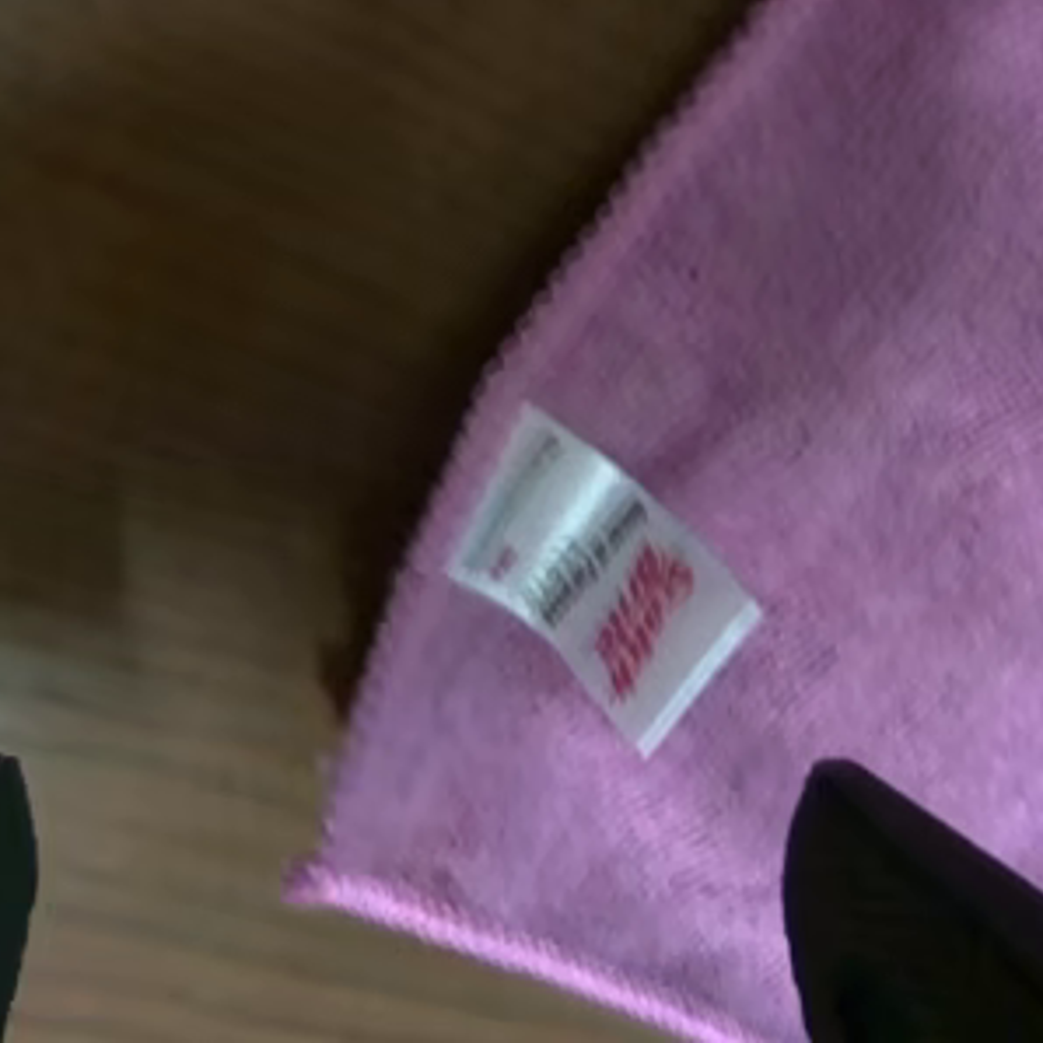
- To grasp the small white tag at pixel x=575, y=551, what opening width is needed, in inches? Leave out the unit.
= 0.8
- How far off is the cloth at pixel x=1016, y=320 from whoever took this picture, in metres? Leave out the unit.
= 0.138
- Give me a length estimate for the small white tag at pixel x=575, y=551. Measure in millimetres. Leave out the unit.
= 31
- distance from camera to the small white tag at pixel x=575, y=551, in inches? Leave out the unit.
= 5.1
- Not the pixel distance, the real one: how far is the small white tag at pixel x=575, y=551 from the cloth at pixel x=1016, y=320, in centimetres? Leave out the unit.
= 6.2
